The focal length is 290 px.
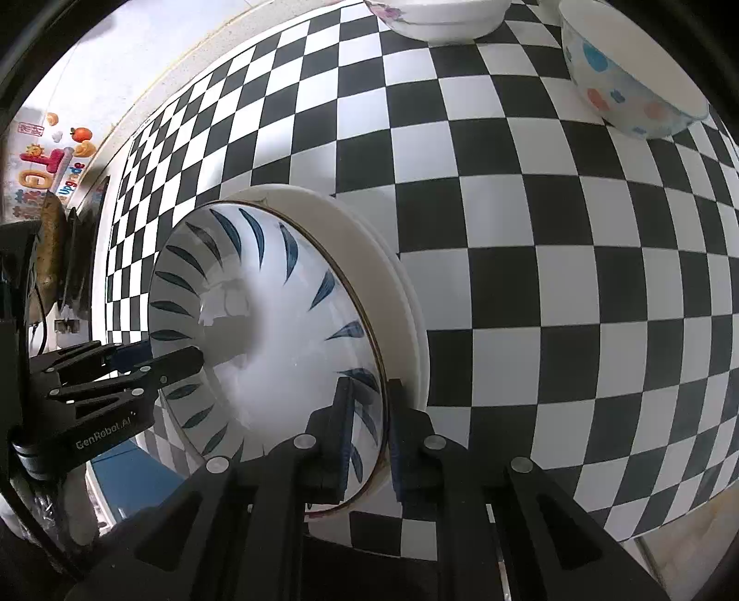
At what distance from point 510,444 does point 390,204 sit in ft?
0.510

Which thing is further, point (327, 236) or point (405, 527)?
point (405, 527)

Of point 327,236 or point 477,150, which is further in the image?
point 477,150

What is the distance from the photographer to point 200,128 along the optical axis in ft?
0.729

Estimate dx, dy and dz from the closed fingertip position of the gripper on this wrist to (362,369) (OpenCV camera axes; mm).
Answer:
(-5, -10, 1)

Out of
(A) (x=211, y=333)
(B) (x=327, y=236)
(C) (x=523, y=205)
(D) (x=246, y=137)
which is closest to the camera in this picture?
(B) (x=327, y=236)

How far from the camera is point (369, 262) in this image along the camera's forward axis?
109 millimetres

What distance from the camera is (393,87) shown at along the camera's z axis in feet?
0.511

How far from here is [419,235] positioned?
0.153m

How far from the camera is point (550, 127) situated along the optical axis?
0.124 metres

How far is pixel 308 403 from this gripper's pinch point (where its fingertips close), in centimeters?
4.1

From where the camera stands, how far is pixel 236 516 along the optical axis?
2.18 inches

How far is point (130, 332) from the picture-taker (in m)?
0.261

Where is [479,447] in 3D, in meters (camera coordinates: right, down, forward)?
(0.061, 0.077, 0.141)

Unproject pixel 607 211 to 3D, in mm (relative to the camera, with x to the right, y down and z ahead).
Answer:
(137, -59, 116)

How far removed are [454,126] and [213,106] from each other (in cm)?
26.5

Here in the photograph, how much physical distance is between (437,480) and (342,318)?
0.087 metres

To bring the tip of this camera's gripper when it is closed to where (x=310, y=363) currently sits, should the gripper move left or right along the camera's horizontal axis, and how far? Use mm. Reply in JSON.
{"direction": "left", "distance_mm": 33}

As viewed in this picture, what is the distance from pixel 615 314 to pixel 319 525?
0.250 metres

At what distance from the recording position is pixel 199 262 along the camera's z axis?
0.158 metres

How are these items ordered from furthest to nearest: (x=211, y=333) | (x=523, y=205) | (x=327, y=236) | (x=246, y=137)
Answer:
(x=246, y=137) → (x=211, y=333) → (x=523, y=205) → (x=327, y=236)

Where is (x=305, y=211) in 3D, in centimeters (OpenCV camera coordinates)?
(-2.7, -4.2, 11.1)

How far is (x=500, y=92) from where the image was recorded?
0.132 metres

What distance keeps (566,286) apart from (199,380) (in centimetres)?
23.8

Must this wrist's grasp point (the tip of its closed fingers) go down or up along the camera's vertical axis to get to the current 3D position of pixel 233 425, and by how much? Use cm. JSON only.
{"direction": "down", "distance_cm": 3.8}

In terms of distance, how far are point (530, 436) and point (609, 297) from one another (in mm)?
92
